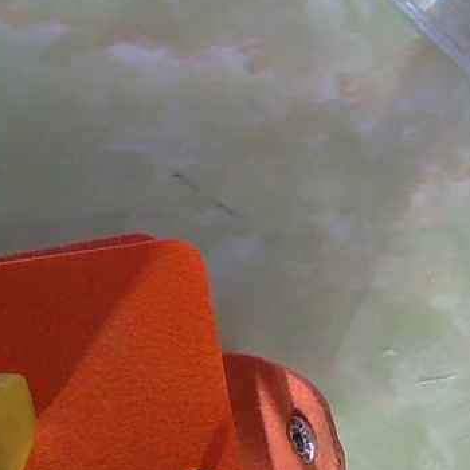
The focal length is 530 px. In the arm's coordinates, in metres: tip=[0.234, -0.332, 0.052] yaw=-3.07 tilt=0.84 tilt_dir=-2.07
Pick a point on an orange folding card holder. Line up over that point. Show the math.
Orange folding card holder: at (105, 321)
Going straight down, the gripper lands at: (222, 353)
Gap right in the image ≈ -0.028 m
Gap up in the image ≈ 0.008 m
Image right, in the arm's axes = (cos(yaw), sin(yaw)) = (cos(-3.07), sin(-3.07)) = (-0.997, -0.072)
Image up, in the arm's axes = (-sin(yaw), cos(yaw)) = (0.072, -0.997)
Move = gap right · image right + gap up · image up = -0.028 · (-0.997, -0.072) + 0.008 · (0.072, -0.997) = (0.028, -0.006) m
New position = tip + move = (0.234, -0.332) + (0.028, -0.006) = (0.262, -0.338) m
Length of the move = √(0.028² + (-0.006)²) = 0.029 m
Lined up before the move (within 0.02 m)? 0.029 ≥ 0.02, so no
